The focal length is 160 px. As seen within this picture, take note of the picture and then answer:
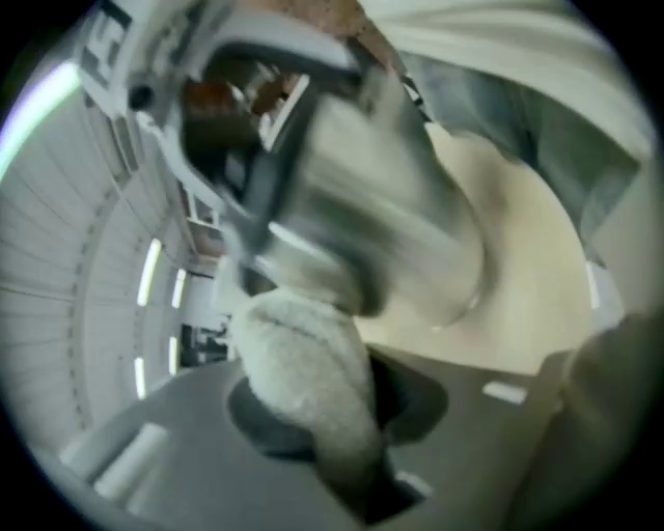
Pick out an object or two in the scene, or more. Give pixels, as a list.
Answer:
- fluffy white cloth (301,385)

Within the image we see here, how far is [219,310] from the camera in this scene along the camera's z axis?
0.41 metres
